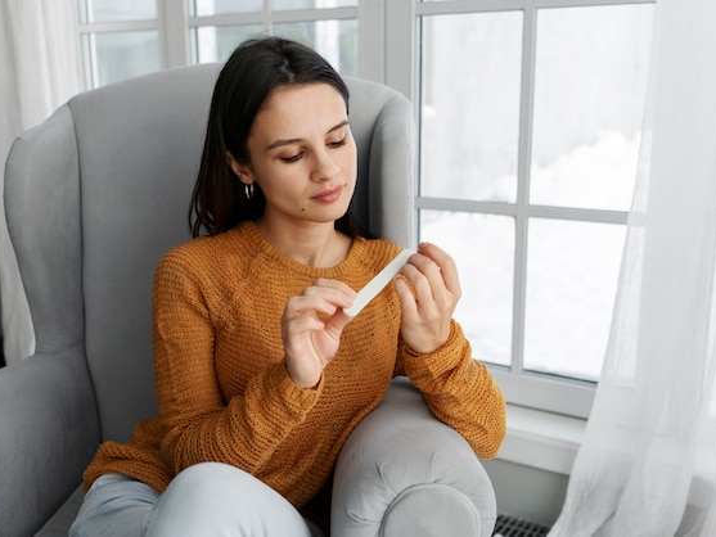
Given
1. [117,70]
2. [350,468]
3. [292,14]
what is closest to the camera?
[350,468]

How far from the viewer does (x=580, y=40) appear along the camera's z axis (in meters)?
1.70

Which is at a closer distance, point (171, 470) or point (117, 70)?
point (171, 470)

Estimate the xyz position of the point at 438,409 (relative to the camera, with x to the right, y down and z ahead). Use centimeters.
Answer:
(11, 19, 113)

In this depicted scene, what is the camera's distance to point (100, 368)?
1473 millimetres

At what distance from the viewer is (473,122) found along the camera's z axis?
188 centimetres

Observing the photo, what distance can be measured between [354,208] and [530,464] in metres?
0.73

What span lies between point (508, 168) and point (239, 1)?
79 cm

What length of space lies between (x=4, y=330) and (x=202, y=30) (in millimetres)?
1019

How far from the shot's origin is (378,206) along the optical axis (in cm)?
132

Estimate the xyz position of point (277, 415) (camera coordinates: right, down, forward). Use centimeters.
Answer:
(-10, 19, 105)

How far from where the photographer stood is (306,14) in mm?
1943

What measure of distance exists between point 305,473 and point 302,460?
2cm

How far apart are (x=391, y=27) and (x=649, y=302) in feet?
2.71

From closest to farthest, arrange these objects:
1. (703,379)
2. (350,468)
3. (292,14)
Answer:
(350,468) < (703,379) < (292,14)

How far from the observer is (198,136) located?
1.46m

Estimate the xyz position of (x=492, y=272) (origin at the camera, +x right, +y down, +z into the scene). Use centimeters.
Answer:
(32, 1, 197)

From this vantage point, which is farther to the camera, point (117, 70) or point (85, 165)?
point (117, 70)

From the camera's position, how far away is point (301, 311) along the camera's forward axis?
0.99 meters

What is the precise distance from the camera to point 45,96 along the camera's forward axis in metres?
2.18

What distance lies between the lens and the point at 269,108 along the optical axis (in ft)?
3.60

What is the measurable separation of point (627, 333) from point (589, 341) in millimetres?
375

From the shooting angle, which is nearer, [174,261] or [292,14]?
[174,261]
